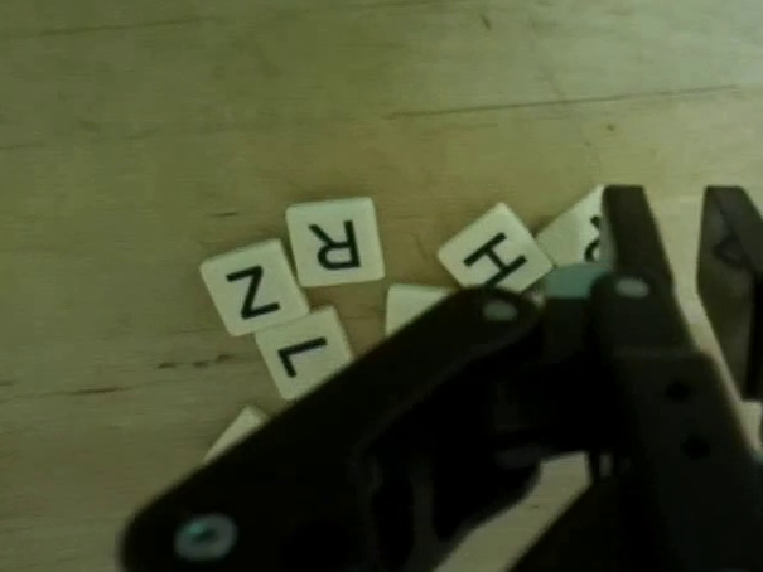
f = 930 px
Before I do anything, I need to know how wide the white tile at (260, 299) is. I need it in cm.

1.9 centimeters

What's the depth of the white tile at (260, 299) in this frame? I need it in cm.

20.3 centimeters

